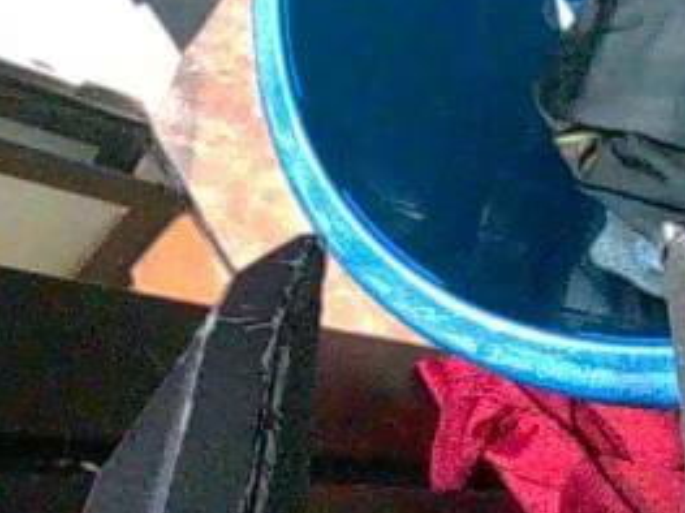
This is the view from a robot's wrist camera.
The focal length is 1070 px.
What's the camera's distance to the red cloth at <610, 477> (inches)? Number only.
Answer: 17.3
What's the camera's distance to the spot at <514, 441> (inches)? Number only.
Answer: 18.2
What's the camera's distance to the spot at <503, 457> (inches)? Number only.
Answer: 18.3
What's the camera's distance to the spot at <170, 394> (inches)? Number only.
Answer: 3.4
